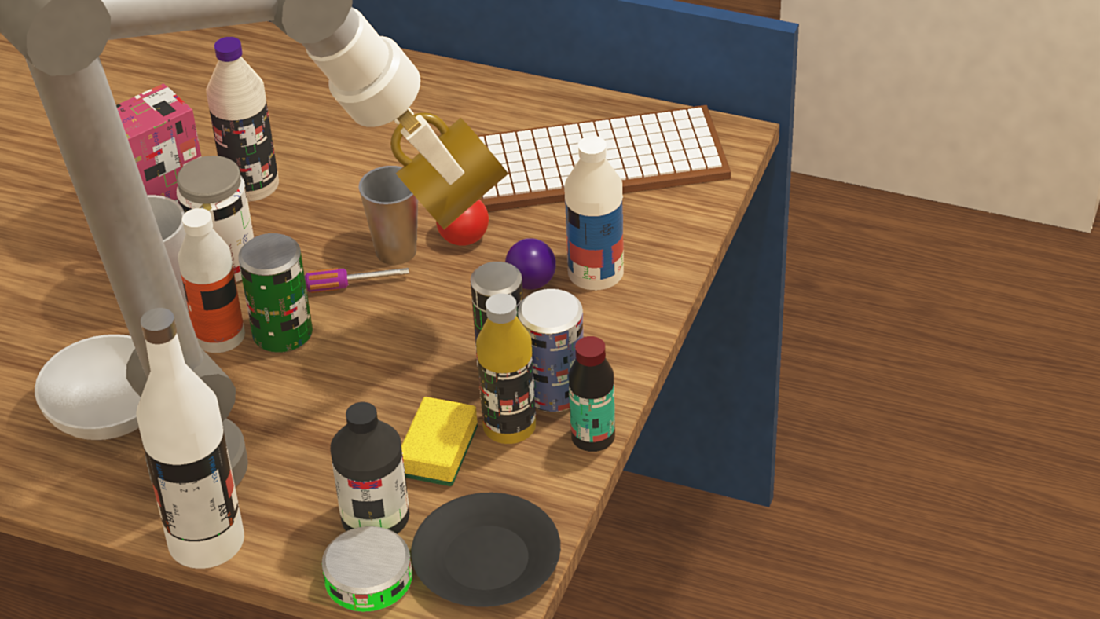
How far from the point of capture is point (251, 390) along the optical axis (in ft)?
7.452

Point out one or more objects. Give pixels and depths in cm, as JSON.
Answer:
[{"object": "can", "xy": [367, 569], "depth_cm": 203.9}]

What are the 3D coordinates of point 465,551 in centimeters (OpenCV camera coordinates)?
(-8.3, 23.7, 209.1)

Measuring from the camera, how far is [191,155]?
7.858ft

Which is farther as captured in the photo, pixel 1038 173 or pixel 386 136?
pixel 1038 173

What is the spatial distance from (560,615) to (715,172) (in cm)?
74.9

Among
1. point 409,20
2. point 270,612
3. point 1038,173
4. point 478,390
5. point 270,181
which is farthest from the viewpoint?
point 1038,173

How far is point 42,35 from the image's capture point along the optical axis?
5.661ft

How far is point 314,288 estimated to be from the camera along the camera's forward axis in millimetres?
2367

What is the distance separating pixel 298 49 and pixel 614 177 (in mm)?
611

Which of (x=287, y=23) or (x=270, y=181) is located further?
(x=270, y=181)

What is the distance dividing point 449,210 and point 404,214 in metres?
0.213

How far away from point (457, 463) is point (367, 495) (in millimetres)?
133

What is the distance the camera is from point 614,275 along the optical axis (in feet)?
7.753

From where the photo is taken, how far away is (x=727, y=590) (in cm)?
294.9

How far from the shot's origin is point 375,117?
2044 mm

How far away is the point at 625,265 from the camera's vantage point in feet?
7.857

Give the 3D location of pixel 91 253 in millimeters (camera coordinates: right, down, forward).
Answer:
(-526, -64, 2443)
